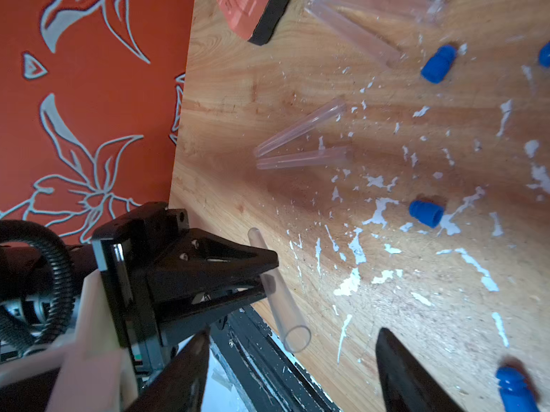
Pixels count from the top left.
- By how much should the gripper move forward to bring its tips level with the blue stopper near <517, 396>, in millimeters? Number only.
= 15
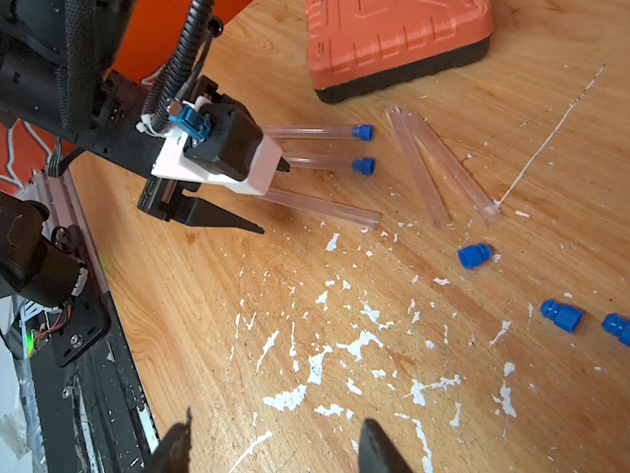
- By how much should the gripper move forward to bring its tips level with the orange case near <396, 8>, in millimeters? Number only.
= 401
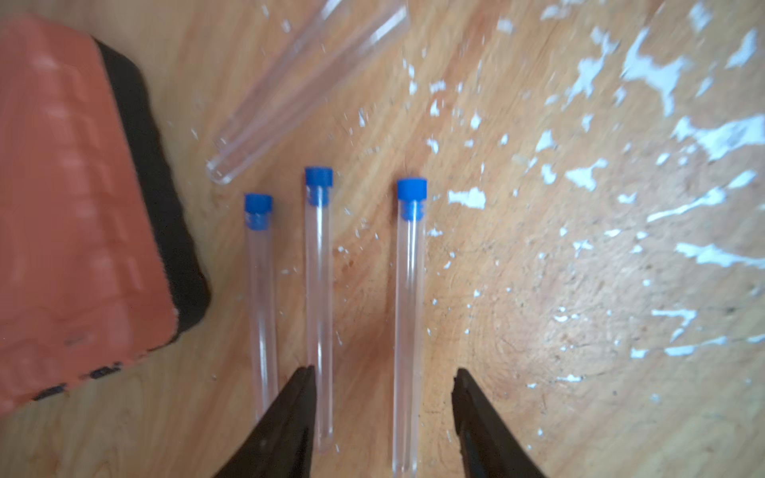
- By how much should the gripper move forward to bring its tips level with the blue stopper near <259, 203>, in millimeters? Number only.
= 89
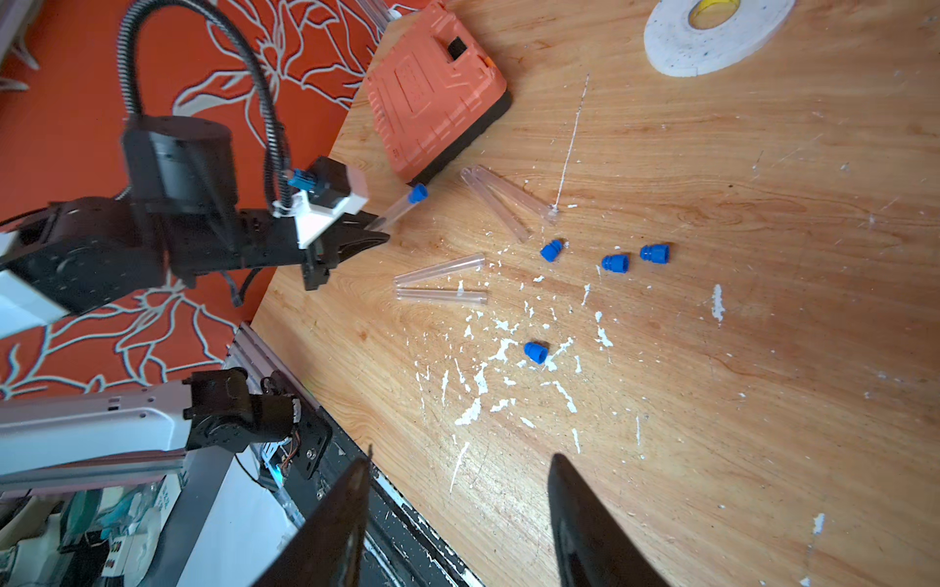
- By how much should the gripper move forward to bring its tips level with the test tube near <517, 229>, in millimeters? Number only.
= 316
